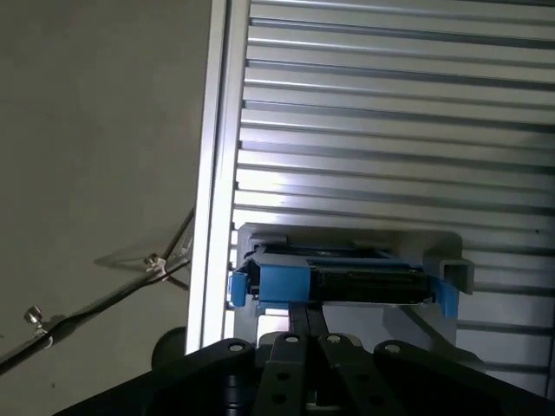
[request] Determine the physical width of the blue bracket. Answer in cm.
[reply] Around 2.6 cm across.
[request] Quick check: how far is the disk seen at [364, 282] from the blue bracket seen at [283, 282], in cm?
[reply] Just about 4.4 cm.
